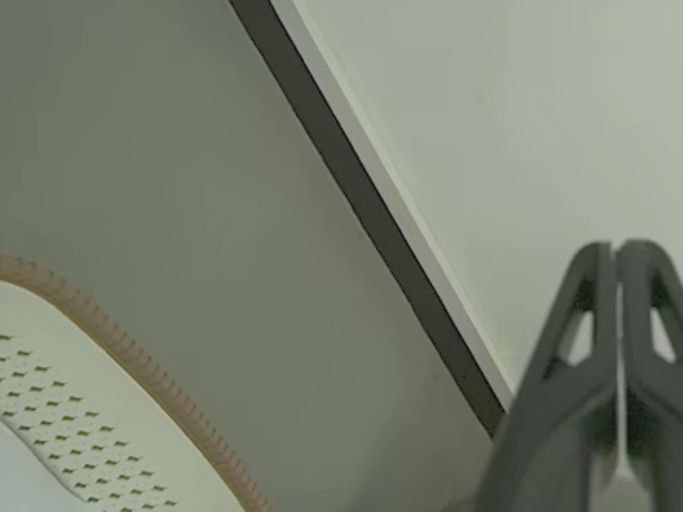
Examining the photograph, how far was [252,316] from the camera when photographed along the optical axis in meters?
0.739

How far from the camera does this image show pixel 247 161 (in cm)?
76.3

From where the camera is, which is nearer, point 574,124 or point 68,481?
point 68,481

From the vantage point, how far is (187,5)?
736 millimetres

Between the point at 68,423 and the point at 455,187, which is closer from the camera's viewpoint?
the point at 68,423

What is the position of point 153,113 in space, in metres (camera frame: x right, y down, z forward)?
(-0.146, -0.118, 0.689)

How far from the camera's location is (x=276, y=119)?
80.5 cm

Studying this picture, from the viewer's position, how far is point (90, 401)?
479 millimetres

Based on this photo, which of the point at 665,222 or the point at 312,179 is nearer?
the point at 665,222

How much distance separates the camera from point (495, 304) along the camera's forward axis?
88.0cm

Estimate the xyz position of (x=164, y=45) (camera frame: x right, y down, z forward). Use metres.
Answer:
(-0.143, -0.180, 0.707)

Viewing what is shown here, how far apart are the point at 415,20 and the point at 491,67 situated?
0.266 ft

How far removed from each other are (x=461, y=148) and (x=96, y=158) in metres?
0.321

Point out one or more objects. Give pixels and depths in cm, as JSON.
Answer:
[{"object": "basket", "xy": [76, 417], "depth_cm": 49.0}]

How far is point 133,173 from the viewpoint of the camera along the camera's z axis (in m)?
0.667

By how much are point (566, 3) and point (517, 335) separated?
413 mm

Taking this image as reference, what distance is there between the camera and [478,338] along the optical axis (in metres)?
0.912

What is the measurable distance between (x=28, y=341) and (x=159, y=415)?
7.6 centimetres
